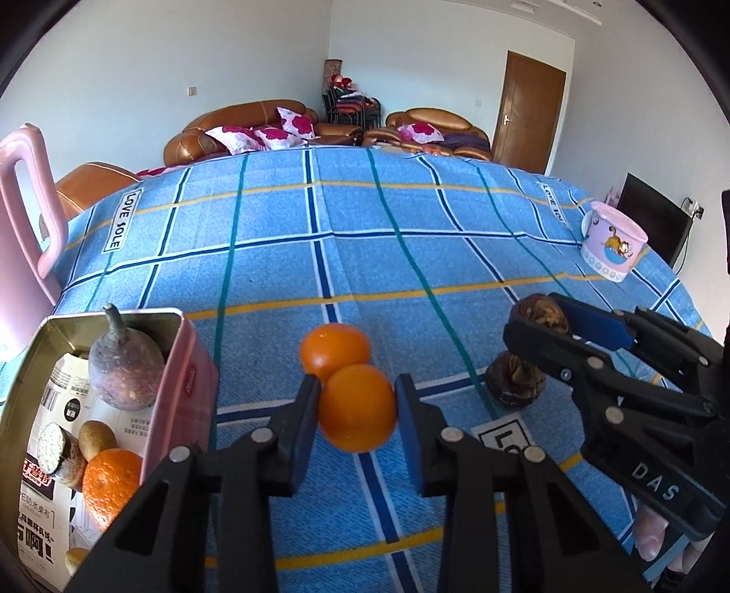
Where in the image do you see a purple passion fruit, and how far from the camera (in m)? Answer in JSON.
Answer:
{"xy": [125, 370], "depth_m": 0.100}

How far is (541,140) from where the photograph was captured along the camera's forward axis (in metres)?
2.792

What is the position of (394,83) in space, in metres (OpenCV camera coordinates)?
(0.535, -3.240, 2.952)

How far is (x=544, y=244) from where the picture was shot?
29.0 centimetres

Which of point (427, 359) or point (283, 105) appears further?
point (283, 105)

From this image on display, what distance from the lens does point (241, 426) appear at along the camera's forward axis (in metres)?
0.127

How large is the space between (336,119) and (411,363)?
3.948 metres

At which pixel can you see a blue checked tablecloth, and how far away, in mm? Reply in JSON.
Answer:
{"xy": [365, 237], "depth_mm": 248}

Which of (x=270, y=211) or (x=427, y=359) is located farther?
(x=270, y=211)

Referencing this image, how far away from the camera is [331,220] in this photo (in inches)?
10.10

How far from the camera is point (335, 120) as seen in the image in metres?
3.114

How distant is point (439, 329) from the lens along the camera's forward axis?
7.30 inches

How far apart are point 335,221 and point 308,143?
2537 mm

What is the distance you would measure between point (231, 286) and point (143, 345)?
0.092 meters

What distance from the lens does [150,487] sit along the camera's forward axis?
4.8 cm

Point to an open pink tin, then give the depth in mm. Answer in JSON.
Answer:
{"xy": [182, 388], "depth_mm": 101}

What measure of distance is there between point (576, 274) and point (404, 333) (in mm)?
251

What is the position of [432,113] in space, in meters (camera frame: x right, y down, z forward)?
(0.982, -2.576, 2.862)

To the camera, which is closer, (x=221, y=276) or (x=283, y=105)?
(x=221, y=276)

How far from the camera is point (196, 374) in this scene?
117 millimetres

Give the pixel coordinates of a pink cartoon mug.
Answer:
(613, 248)
